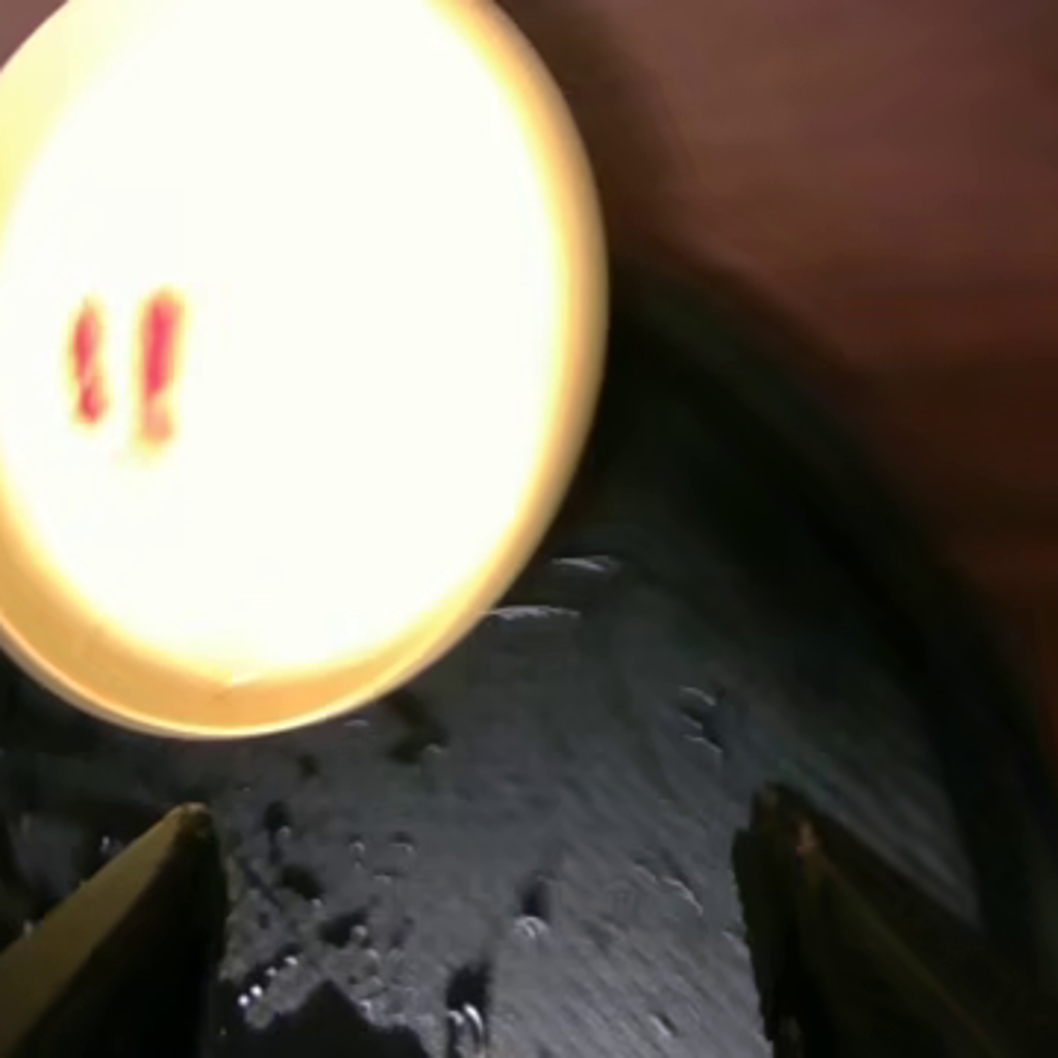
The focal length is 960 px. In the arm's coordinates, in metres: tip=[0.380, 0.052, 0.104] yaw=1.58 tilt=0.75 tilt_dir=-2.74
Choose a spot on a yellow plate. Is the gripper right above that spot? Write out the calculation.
Yellow plate: pixel (248, 351)
Where the gripper would land: (642, 821)
Error right in the image ≈ -0.086 m
Error up in the image ≈ 0.107 m
Image right, in the arm's axes = (cos(yaw), sin(yaw)) = (cos(1.58), sin(1.58)) = (-0.009, 1.000)
Image up, in the arm's axes = (-sin(yaw), cos(yaw)) = (-1.000, -0.009)
Move = error right × image right + error up × image up = -0.086 × (-0.009, 1.000) + 0.107 × (-1.000, -0.009) = (-0.106, -0.087) m
Goal = tip + move = (0.380, 0.052) + (-0.106, -0.087) = (0.274, -0.035) m
Length of the move = √((-0.106)² + (-0.087)²) = 0.137 m
Lined up (within 0.02 m)? 0.137 ≥ 0.02, so no
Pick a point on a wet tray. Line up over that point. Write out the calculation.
Wet tray: pixel (706, 733)
Where the gripper would land: (642, 821)
Error right in the image ≈ 0.013 m
Error up in the image ≈ 0.017 m
Image right, in the arm's axes = (cos(yaw), sin(yaw)) = (cos(1.58), sin(1.58)) = (-0.009, 1.000)
Image up, in the arm's axes = (-sin(yaw), cos(yaw)) = (-1.000, -0.009)
Move = error right × image right + error up × image up = 0.013 × (-0.009, 1.000) + 0.017 × (-1.000, -0.009) = (-0.017, 0.013) m
Goal = tip + move = (0.380, 0.052) + (-0.017, 0.013) = (0.363, 0.065) m
Length of the move = √((-0.017)² + 0.013²) = 0.021 m
Already lined up (within 0.02 m)? 0.021 ≥ 0.02, so no
